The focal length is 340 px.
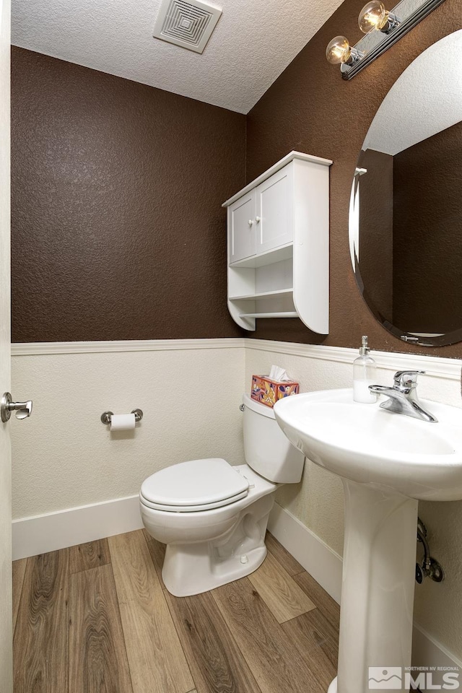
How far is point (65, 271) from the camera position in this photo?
1.71 meters

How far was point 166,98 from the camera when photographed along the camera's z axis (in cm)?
190

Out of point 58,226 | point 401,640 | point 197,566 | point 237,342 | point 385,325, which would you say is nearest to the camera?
point 401,640

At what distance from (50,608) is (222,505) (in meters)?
0.80

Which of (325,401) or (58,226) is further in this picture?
(58,226)

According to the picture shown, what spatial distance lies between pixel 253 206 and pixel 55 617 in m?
1.94

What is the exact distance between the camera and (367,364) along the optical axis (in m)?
1.15

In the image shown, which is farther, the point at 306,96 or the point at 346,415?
the point at 306,96

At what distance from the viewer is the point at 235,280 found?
1.99 meters

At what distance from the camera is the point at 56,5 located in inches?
54.8

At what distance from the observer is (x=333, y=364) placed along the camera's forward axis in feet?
4.61

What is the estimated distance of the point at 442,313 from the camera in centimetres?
99

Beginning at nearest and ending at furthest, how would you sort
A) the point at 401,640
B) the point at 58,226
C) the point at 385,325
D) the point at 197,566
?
the point at 401,640 < the point at 385,325 < the point at 197,566 < the point at 58,226

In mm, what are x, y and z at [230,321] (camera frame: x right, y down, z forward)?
(-2, -155, 2104)

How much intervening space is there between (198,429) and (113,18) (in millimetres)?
2025

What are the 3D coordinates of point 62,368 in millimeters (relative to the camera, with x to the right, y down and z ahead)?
(-860, 112, 1719)

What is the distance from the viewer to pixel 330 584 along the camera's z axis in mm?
1396

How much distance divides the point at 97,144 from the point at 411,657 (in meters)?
2.50

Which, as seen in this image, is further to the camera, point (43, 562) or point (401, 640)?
point (43, 562)

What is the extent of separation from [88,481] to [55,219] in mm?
1353

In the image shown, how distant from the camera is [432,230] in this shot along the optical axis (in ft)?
3.40

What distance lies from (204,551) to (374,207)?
1531mm

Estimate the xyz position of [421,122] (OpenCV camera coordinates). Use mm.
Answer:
(596, -699, 1052)
